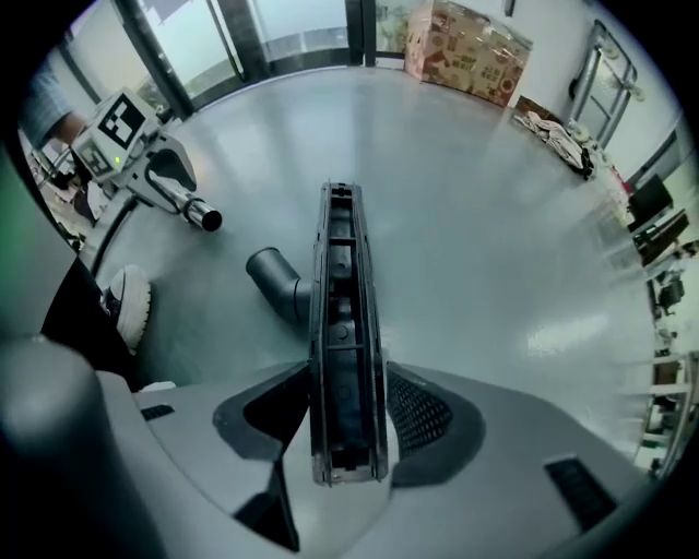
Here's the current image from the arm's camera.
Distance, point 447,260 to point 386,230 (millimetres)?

It comes to 77 mm.

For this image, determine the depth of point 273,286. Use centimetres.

I'd say 13.9 cm.

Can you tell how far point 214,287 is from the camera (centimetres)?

Roughly 17.9 cm from the viewpoint.

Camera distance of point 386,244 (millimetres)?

Looks like 180 mm.

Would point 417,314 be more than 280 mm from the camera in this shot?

Nope

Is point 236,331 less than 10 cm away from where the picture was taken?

Nope

